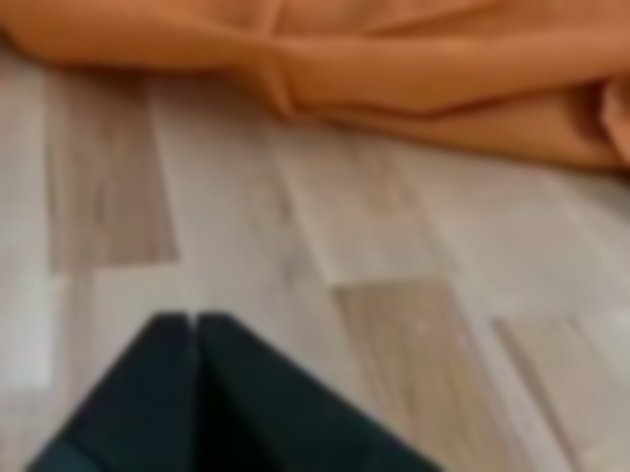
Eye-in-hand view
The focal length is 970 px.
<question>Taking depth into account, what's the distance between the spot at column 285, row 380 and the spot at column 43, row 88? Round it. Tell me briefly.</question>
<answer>About 35 cm.</answer>
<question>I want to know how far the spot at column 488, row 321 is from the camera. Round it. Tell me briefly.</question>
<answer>Close to 32 cm.</answer>
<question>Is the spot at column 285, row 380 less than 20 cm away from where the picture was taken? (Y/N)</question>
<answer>Y</answer>
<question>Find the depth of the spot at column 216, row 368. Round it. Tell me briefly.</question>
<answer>I'd estimate 9 cm.</answer>
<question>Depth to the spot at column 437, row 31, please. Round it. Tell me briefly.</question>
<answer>Depth: 41 cm.</answer>
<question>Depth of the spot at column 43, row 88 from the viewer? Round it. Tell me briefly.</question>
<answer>The depth is 41 cm.</answer>
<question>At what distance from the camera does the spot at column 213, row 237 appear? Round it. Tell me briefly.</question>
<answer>Roughly 34 cm.</answer>
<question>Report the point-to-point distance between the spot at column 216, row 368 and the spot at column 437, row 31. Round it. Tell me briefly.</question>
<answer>Just about 34 cm.</answer>
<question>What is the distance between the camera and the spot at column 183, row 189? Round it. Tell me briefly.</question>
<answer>Maybe 36 cm.</answer>
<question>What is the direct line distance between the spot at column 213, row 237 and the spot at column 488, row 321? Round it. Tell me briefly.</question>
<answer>They're about 9 cm apart.</answer>
